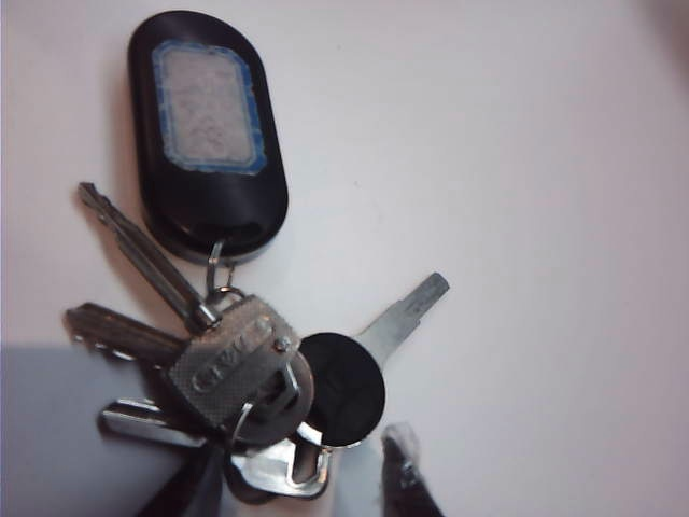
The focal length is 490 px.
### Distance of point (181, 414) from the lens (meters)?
0.098 meters

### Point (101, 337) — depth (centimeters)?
9.7 centimeters

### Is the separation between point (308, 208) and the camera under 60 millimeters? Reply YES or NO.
NO

